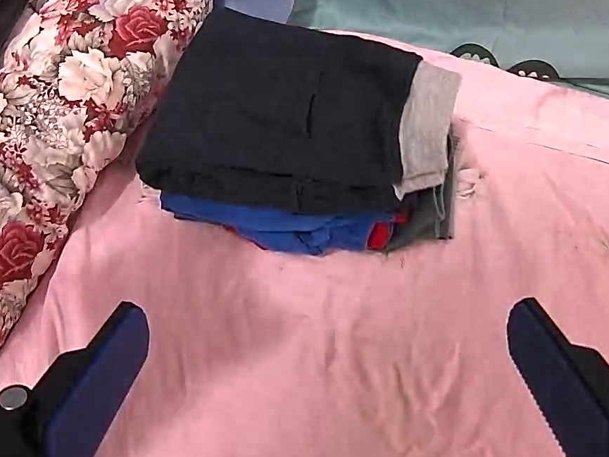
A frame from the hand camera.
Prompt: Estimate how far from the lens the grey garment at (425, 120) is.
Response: 294 mm, roughly.

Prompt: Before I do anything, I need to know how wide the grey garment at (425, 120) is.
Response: 34 mm, roughly.

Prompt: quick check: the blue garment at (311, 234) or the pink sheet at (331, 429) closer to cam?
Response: The pink sheet is nearer.

